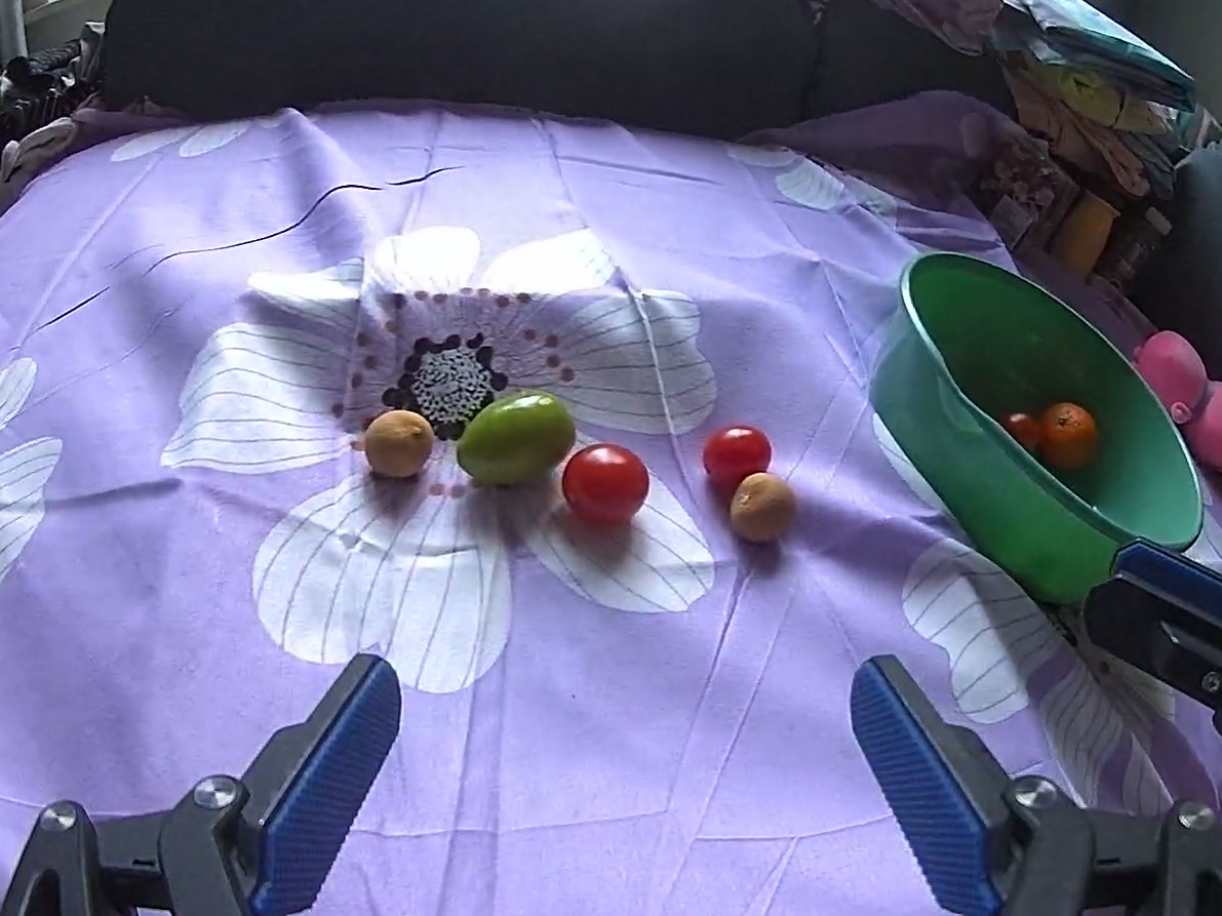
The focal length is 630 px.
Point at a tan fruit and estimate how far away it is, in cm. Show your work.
Pixel: (400, 436)
Opposite edges: (398, 410), (398, 477)
Apparent span = 477 - 410 = 67 px
Real span ≈ 2.5 cm
Depth = focal length * real span / apparent span = 630 * 2.5 / 67 = 23.5 cm
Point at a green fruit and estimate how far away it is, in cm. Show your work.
Pixel: (519, 436)
Opposite edges: (458, 449), (573, 426)
Apparent span = sqrt((573 - 458)^2 + (449 - 426)^2) = 117 px
Real span ≈ 4.4 cm
Depth = focal length * real span / apparent span = 630 * 4.4 / 117 = 23.7 cm
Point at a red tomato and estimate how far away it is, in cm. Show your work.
Pixel: (605, 477)
Opposite edges: (561, 485), (648, 485)
Apparent span = 648 - 561 = 87 px
Real span ≈ 3.2 cm
Depth = focal length * real span / apparent span = 630 * 3.2 / 87 = 23.2 cm
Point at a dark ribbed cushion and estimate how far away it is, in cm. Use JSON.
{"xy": [559, 14], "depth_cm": 45.9}
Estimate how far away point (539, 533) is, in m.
0.231
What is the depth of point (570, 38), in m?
0.475
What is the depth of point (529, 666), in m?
0.196
